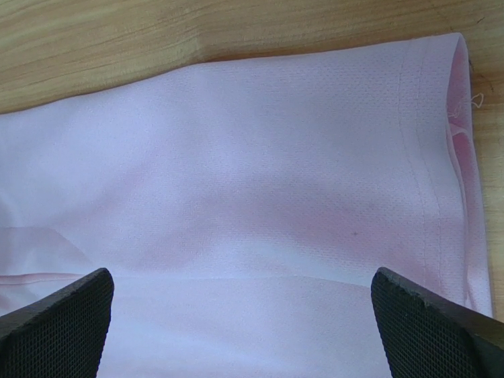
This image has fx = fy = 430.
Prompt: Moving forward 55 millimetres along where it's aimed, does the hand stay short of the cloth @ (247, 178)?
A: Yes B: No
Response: A: Yes

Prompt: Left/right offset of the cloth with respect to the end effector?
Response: Right by 1 millimetre

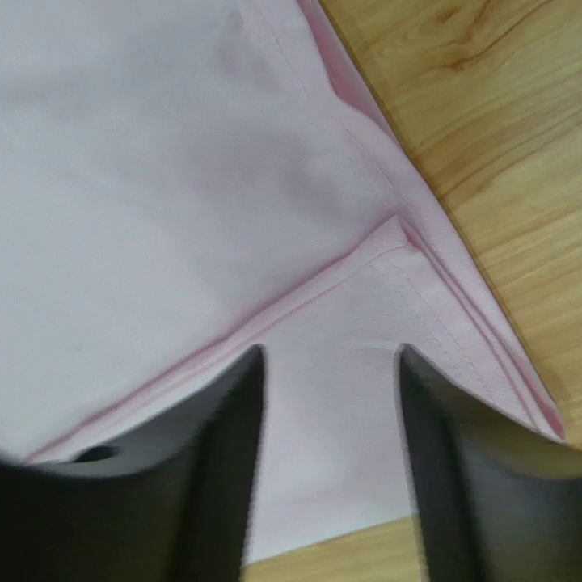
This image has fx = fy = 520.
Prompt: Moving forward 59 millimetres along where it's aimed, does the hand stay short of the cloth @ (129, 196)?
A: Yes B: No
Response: A: Yes

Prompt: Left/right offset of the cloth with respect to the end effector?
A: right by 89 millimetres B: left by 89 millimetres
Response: B: left by 89 millimetres

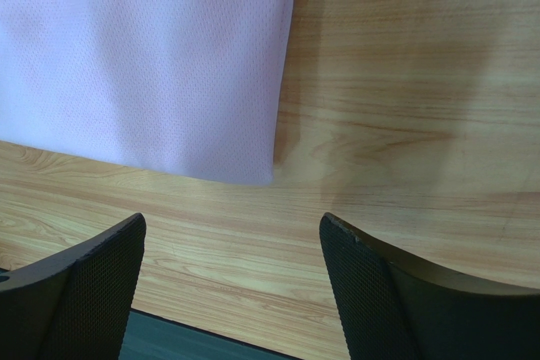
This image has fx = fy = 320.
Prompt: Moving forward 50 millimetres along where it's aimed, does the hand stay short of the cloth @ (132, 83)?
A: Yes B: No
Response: B: No

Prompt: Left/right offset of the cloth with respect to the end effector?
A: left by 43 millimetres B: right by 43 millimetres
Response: A: left by 43 millimetres

